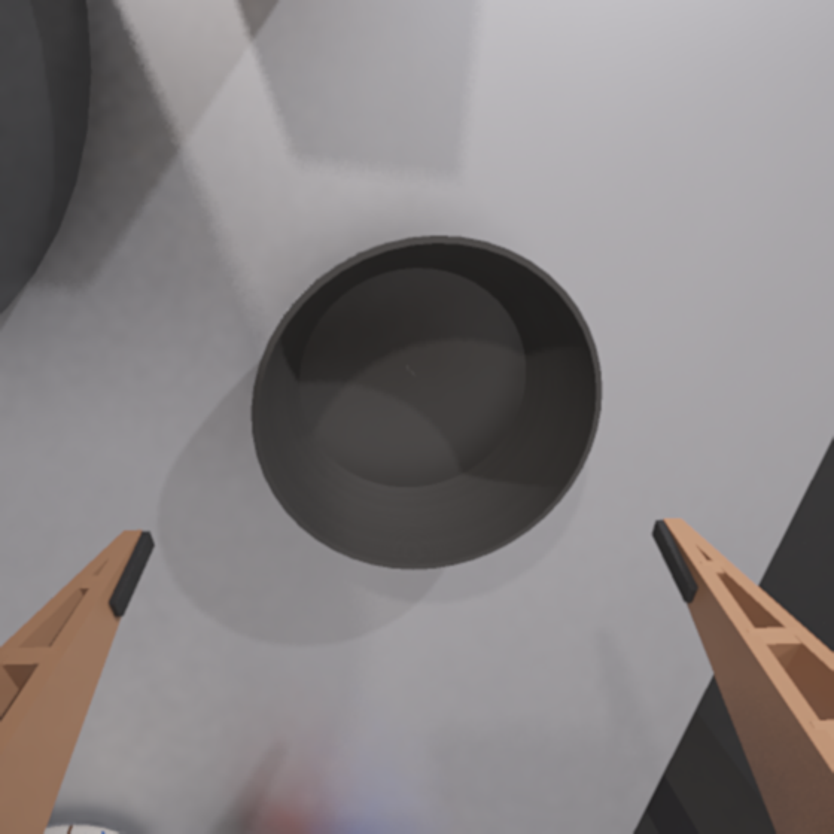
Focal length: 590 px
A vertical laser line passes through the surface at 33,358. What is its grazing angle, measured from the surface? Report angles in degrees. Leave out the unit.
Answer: 90
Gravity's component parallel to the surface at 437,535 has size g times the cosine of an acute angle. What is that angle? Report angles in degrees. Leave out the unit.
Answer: 15
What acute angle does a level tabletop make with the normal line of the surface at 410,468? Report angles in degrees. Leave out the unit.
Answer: 90
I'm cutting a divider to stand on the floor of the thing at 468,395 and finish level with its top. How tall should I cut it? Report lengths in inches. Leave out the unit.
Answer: 1.3
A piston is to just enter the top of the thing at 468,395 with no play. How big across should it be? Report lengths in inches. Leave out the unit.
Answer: 3.9
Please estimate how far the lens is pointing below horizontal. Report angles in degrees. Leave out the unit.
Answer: 66
